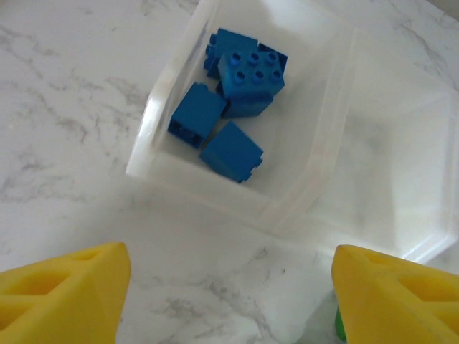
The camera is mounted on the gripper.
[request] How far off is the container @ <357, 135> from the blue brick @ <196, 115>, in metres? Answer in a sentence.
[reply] The blue brick @ <196, 115> and the container @ <357, 135> are 0.192 m apart.
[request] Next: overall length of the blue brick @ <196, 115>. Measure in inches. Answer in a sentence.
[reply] Tip to tip, the blue brick @ <196, 115> measures about 1.9 in.
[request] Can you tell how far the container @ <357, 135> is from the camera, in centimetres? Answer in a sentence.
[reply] The depth of the container @ <357, 135> is 31.3 cm.
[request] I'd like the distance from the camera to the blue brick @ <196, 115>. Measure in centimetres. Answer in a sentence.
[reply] Looking through the camera, the blue brick @ <196, 115> is about 22.3 cm away.
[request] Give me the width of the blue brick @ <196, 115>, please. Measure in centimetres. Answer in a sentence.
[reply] The width of the blue brick @ <196, 115> is 3.1 cm.
